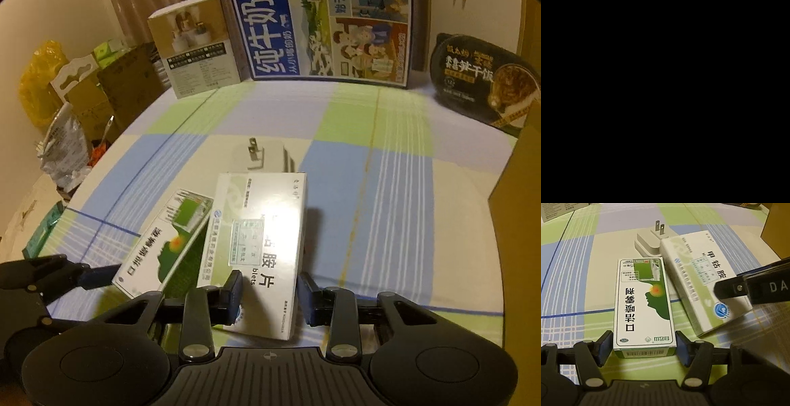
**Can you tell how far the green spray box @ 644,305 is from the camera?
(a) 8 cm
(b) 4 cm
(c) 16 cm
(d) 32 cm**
c

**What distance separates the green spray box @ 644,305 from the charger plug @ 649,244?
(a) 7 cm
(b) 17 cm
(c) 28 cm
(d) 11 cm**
d

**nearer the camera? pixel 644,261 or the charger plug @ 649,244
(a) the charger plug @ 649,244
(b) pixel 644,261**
b

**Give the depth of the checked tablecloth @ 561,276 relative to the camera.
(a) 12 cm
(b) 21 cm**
b

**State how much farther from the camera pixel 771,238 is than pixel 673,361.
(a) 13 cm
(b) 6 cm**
a

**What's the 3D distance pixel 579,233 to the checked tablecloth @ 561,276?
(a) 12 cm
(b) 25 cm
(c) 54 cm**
a

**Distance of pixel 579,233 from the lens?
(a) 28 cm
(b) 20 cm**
a

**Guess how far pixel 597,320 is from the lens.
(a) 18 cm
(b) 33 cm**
a

